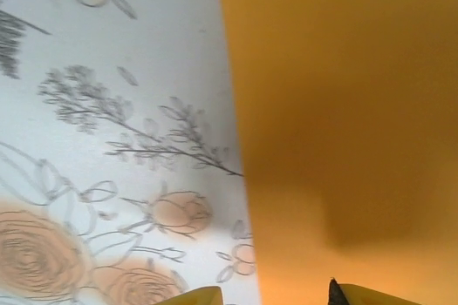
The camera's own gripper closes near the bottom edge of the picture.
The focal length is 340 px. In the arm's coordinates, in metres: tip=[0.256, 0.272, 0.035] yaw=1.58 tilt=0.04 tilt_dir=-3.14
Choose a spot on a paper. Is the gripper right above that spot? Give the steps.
Paper: at (119, 205)
Spot straight below the gripper: (277, 249)
Gap right in the image ≈ -0.050 m
Gap up in the image ≈ 0.018 m
Image right, in the arm's axes = (cos(yaw), sin(yaw)) = (cos(1.58), sin(1.58)) = (-0.009, 1.000)
Image up, in the arm's axes = (-sin(yaw), cos(yaw)) = (-1.000, -0.009)
Move = gap right * image right + gap up * image up = -0.050 * (-0.009, 1.000) + 0.018 * (-1.000, -0.009) = (-0.018, -0.050) m
Target = tip + move = (0.256, 0.272) + (-0.018, -0.050) = (0.238, 0.222) m
Distance to move = sqrt((-0.018)^2 + (-0.050)^2) = 0.053 m
Lined up (within 0.02 m)? 0.053 >= 0.02, so no
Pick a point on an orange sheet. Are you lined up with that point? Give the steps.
Orange sheet: at (393, 88)
Spot straight below the gripper: (277, 249)
Gap right in the image ≈ 0.031 m
Gap up in the image ≈ 0.054 m
Image right, in the arm's axes = (cos(yaw), sin(yaw)) = (cos(1.58), sin(1.58)) = (-0.009, 1.000)
Image up, in the arm's axes = (-sin(yaw), cos(yaw)) = (-1.000, -0.009)
Move = gap right * image right + gap up * image up = 0.031 * (-0.009, 1.000) + 0.054 * (-1.000, -0.009) = (-0.054, 0.031) m
Target = tip + move = (0.256, 0.272) + (-0.054, 0.031) = (0.202, 0.303) m
Distance to move = sqrt((-0.054)^2 + 0.031^2) = 0.062 m
Lined up (within 0.02 m)? 0.062 >= 0.02, so no
